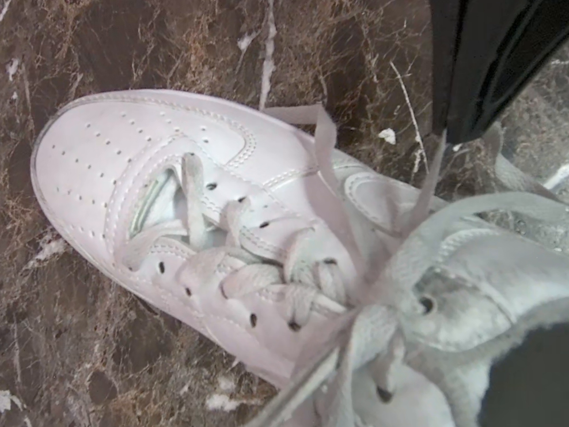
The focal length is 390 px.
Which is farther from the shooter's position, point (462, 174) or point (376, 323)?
point (462, 174)

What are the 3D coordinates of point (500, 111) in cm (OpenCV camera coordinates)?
(7.0, -3.1, 14.3)

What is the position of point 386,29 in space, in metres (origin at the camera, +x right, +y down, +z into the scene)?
(0.050, -0.087, 0.214)

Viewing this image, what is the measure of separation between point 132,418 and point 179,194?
12.9 centimetres

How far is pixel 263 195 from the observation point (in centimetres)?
13.7

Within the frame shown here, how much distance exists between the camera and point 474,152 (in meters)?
0.20

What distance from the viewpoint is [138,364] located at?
196 millimetres

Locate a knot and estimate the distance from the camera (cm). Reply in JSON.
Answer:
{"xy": [370, 312], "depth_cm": 8.7}

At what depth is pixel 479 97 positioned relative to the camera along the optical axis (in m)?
0.13

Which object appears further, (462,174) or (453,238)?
(462,174)

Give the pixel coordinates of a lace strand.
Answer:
(292, 401)

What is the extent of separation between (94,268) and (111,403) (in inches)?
2.71

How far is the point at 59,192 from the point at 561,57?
0.24 m

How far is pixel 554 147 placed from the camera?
202 mm

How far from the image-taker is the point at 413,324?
0.09 meters

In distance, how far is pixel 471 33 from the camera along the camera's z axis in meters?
0.12

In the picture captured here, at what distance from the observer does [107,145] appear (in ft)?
0.50

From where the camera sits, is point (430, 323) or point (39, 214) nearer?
point (430, 323)

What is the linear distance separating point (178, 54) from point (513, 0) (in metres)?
0.17
